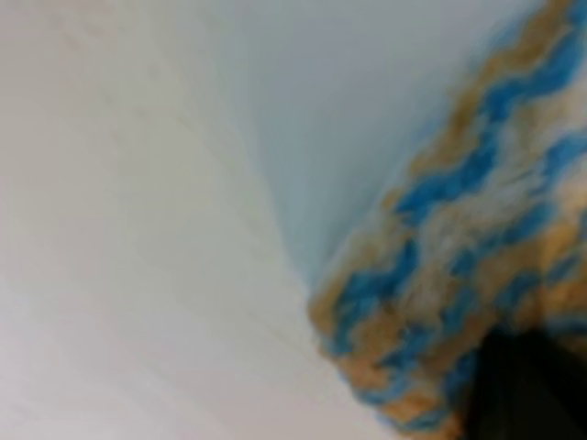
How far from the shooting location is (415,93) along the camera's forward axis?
10.0 centimetres

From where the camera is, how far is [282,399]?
11.7cm

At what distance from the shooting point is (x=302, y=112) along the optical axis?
0.101 m

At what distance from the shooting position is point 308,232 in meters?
0.107
